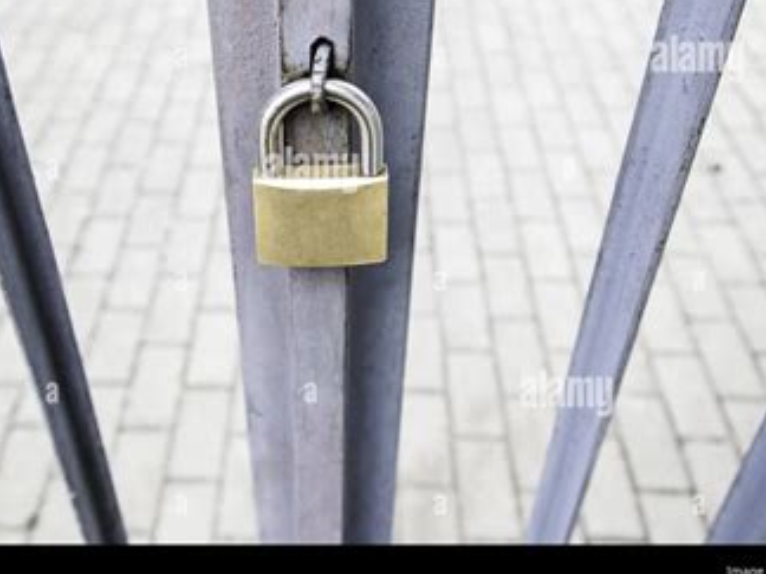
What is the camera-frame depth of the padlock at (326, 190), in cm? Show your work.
Edges: (327, 78), (327, 269)
Actual size across the view ≈ 5.6 cm
Size in pixels = 269 - 78 = 191 px
Focal length ≈ 1240 px
Depth = focal length × actual size / size in pixels = 1240 × 5.6 / 191 = 36.4 cm
